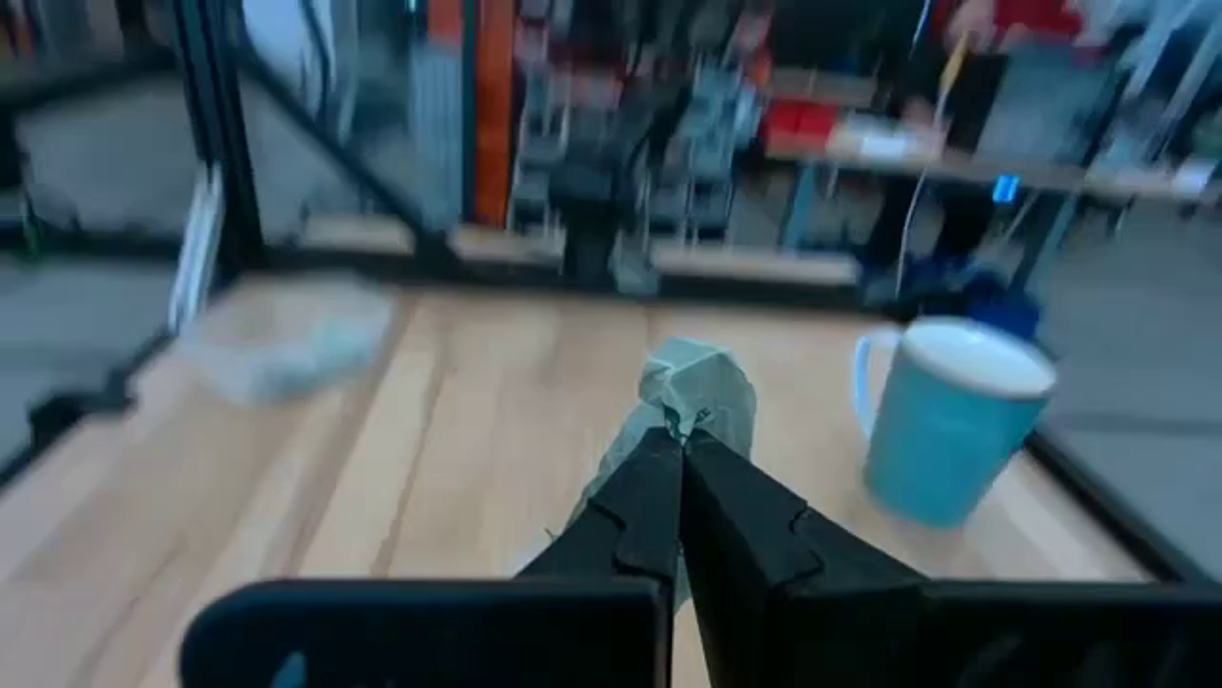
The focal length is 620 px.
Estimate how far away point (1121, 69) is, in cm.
209.4
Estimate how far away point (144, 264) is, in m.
0.639
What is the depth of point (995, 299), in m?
2.641
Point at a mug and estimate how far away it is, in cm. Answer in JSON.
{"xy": [969, 379], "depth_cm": 36.9}
